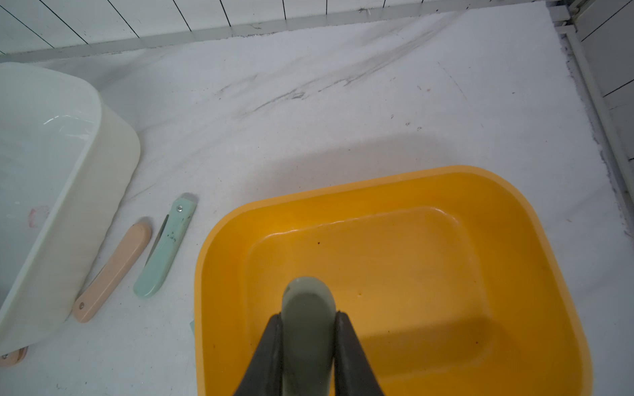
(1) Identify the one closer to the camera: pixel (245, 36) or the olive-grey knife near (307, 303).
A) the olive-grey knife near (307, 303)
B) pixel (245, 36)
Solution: A
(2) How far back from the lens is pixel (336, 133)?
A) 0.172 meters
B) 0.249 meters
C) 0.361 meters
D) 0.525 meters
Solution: B
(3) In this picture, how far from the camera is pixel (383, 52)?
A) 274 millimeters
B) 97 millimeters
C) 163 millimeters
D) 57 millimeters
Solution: A
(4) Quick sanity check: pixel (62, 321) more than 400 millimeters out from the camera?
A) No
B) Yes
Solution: A
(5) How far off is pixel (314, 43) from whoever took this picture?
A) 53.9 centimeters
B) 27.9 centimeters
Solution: B
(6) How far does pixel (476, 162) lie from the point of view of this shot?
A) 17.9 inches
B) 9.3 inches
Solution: B
